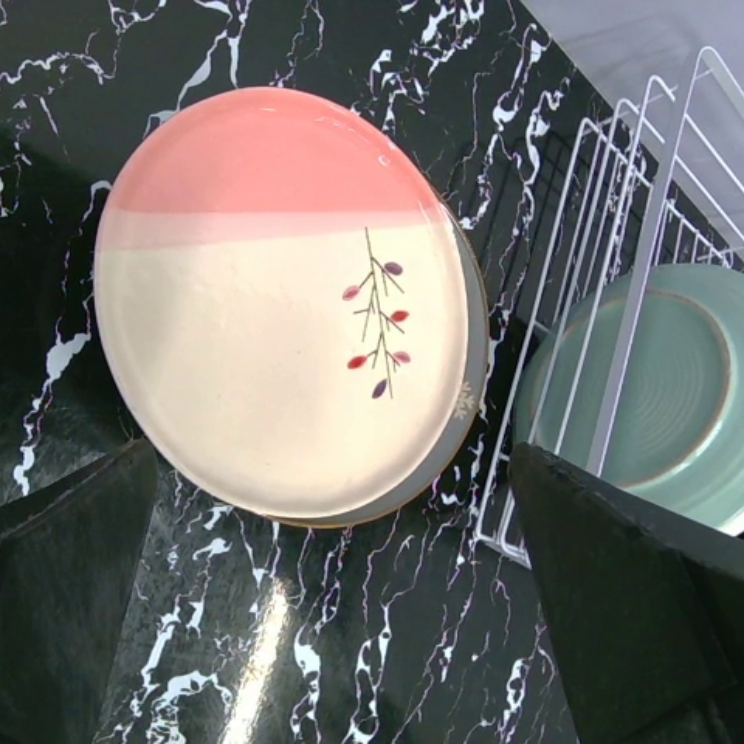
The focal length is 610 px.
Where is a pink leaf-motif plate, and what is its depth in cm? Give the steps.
Location: (285, 321)
Edges: (188, 108), (380, 494)
Size in pixels = √((380 − 188)² + (494 − 108)²) = 431 px
Real size ≈ 20.6 cm
Depth = focal length × real size ÷ size in pixels = 610 × 20.6 ÷ 431 = 29.2 cm
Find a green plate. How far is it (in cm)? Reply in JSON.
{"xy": [719, 417], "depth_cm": 33.2}
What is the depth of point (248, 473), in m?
0.277
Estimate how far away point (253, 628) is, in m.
0.364
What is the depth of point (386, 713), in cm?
42.4
